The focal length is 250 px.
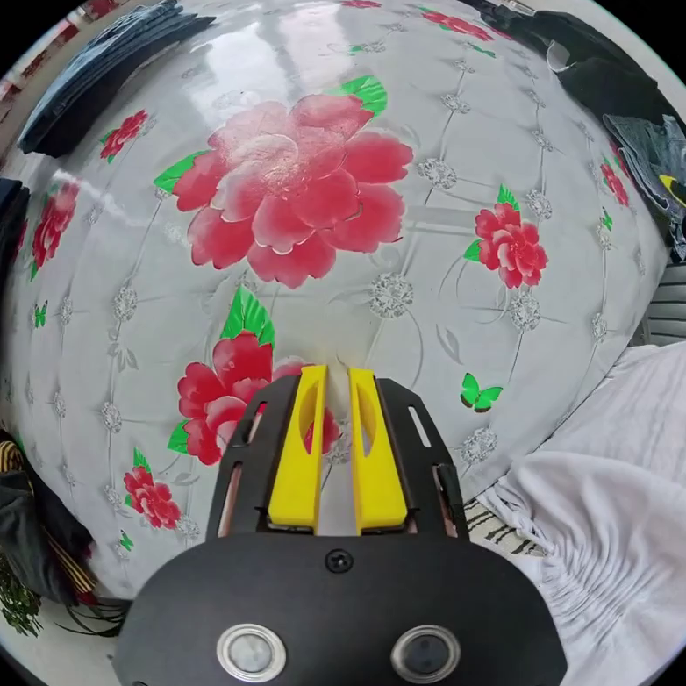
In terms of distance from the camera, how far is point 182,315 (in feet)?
0.533

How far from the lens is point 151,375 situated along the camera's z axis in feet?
0.530

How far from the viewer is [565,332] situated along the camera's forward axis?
0.175 meters

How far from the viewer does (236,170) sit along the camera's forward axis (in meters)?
0.160

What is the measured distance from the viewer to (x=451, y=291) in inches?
6.73

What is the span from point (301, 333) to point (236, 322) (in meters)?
0.047

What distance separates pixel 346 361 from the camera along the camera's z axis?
17.8 centimetres

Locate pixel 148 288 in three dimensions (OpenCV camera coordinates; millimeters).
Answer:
(-158, -49, 163)

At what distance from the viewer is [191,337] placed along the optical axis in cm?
16.2

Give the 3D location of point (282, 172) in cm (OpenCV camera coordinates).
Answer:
(-4.5, -12.9, 15.9)

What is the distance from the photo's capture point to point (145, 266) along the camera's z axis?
0.164 meters

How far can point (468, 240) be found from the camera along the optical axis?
17.4cm

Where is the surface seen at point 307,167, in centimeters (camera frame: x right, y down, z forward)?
(-2.6, -13.2, 16.0)
